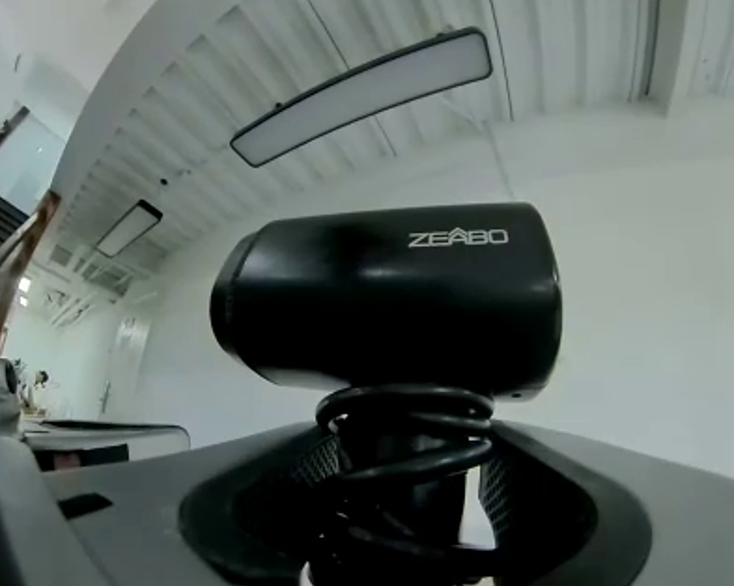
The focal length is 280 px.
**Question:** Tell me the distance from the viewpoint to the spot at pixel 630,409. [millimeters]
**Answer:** 590 mm

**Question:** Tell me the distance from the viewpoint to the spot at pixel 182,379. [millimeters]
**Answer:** 1750 mm

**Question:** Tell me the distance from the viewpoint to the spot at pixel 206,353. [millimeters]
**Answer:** 1701 mm

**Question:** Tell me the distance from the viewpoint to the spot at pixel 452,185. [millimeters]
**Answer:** 1274 mm

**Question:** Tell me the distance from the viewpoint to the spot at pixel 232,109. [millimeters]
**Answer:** 1371 mm

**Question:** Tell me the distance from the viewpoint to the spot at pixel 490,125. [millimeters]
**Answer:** 1309 mm

